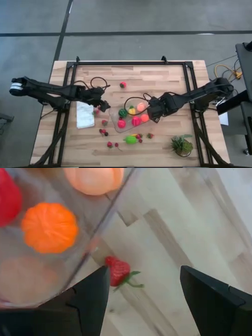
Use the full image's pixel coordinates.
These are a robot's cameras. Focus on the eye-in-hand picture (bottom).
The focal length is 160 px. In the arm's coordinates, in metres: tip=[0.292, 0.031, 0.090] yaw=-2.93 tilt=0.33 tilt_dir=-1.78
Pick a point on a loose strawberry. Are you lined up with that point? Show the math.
Loose strawberry: pixel (118, 270)
Spot straight below the gripper: (131, 254)
Error right in the image ≈ -0.018 m
Error up in the image ≈ -0.014 m
Image right, in the arm's axes = (cos(yaw), sin(yaw)) = (cos(-2.93), sin(-2.93)) = (-0.978, -0.210)
Image up, in the arm's axes = (-sin(yaw), cos(yaw)) = (0.210, -0.978)
Move = error right · image right + error up · image up = -0.018 · (-0.978, -0.210) + (-0.014) · (0.210, -0.978) = (0.015, 0.017) m
Target = tip + move = (0.292, 0.031) + (0.015, 0.017) = (0.307, 0.048) m
Length of the move = √(0.015² + 0.017²) = 0.023 m
Lined up (within 0.02 m)? 0.023 ≥ 0.02, so no
